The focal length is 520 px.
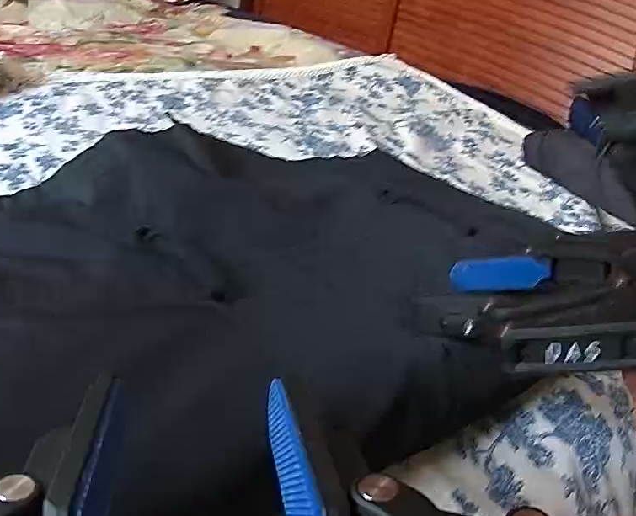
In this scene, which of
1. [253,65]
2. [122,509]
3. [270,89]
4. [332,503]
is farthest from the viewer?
[253,65]

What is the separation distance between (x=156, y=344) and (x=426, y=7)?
1220 millimetres

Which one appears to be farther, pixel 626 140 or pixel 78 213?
pixel 78 213

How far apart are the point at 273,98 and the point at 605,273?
621mm

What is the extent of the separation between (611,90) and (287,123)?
0.553 m

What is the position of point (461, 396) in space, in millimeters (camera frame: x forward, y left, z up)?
(224, -67, -61)

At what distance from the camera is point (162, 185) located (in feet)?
1.053

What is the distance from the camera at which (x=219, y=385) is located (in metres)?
0.172

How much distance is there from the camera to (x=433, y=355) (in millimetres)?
225

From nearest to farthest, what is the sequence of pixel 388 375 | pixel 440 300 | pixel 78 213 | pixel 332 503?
pixel 332 503 < pixel 388 375 < pixel 440 300 < pixel 78 213

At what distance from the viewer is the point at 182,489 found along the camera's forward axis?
13.6 centimetres

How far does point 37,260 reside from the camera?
0.252 meters

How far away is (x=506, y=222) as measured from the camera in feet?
1.332

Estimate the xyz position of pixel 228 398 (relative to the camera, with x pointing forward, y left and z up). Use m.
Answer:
(0.167, 0.029, -0.047)

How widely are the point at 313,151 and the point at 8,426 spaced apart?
0.512m

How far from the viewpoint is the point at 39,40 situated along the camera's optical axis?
94.3 cm

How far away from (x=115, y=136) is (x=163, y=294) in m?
0.191

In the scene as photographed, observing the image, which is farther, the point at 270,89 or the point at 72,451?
the point at 270,89

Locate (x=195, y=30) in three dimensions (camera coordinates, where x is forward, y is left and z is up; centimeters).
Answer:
(121.7, 29.6, 59.0)

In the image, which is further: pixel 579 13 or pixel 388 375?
pixel 579 13

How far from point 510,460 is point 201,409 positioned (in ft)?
0.539

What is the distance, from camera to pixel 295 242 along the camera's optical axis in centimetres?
31.8

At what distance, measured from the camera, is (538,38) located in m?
0.955
